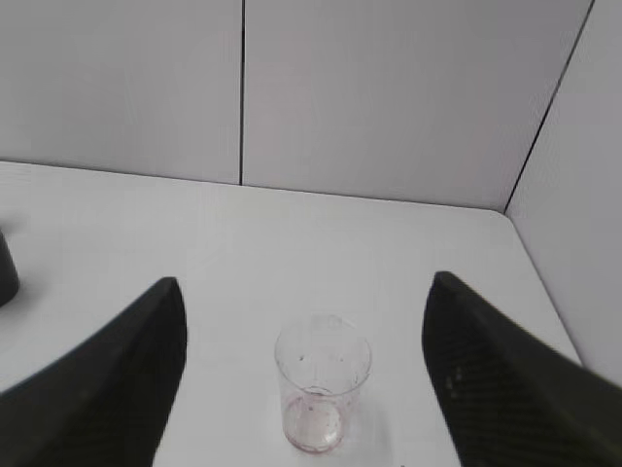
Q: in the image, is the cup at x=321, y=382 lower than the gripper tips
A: Yes.
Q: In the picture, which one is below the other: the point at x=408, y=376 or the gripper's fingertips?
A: In the picture, the point at x=408, y=376 is below the gripper's fingertips.
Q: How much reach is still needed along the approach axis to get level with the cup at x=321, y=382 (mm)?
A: 226 millimetres from the fingertips.
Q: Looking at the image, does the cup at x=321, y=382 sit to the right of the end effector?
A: yes
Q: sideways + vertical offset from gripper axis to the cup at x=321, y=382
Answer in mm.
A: Move the gripper 15 millimetres right and 238 millimetres down.
